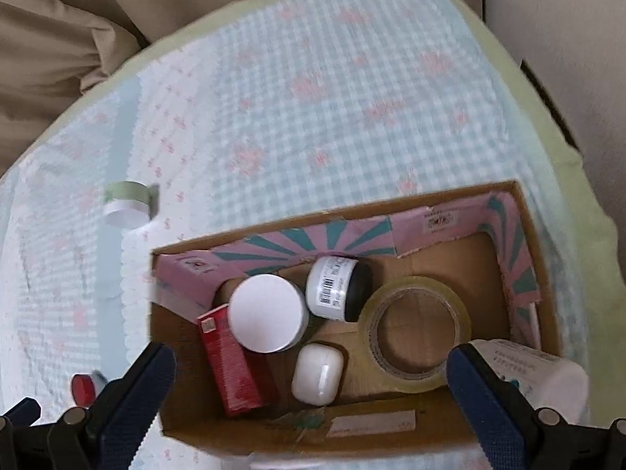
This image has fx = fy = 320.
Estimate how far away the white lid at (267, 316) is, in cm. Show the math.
Real span ≈ 6.5 cm
Edges: (259, 275), (275, 351)
Span in the image = √((275 − 259)² + (351 − 275)²) = 78 px
Distance from the camera = focal length × real span ÷ span in the image = 320 × 6.5 ÷ 78 = 26.7 cm
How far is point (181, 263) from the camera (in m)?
0.286
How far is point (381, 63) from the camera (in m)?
0.345
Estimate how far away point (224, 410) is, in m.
0.298
